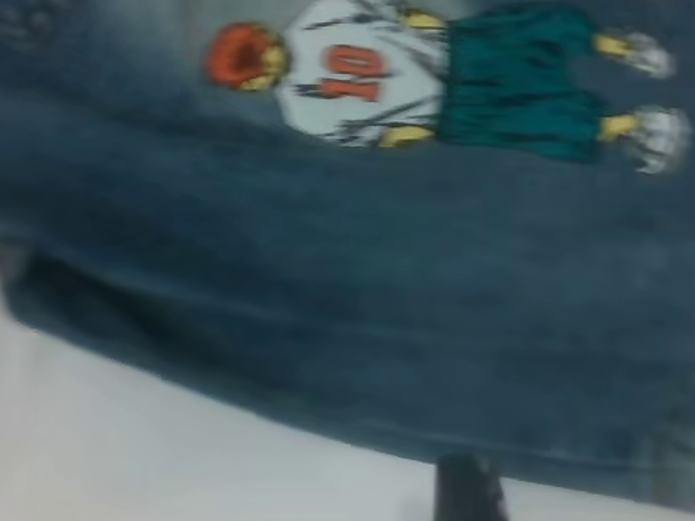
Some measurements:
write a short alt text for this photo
dark blue fabric with a cartoon figure in a number 10 shirt, lying on a white surface.
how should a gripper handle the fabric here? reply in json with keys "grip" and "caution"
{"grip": "pinch a fold or loose edge of the fabric", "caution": "lift slowly and avoid scraping the printed design"}
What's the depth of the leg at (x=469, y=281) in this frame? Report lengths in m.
Close to 0.321 m.
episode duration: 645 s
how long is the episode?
645 s
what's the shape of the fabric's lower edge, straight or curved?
gently curved
